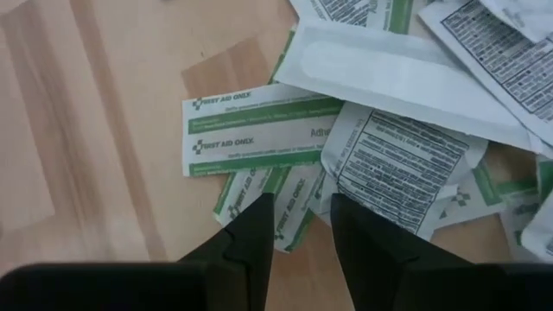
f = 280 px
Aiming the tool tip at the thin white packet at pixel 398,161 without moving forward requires 3 centimetres right and 2 centimetres up.
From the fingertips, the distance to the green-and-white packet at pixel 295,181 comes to 1 centimetre.
